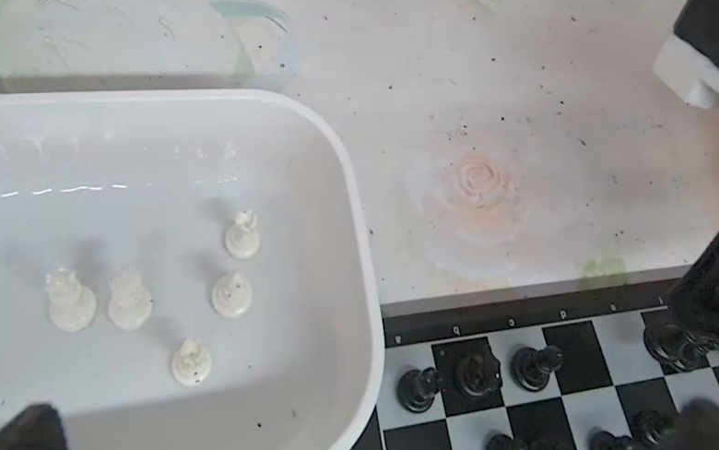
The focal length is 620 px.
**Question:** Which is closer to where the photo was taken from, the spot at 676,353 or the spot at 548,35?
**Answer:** The spot at 676,353.

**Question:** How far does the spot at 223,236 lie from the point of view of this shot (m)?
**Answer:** 0.343m.

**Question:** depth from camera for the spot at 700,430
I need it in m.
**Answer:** 0.096m.

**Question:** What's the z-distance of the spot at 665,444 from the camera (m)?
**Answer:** 0.338m.

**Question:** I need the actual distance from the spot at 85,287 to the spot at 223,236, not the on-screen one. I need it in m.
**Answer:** 0.069m.

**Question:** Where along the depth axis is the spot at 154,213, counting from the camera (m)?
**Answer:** 0.339m.

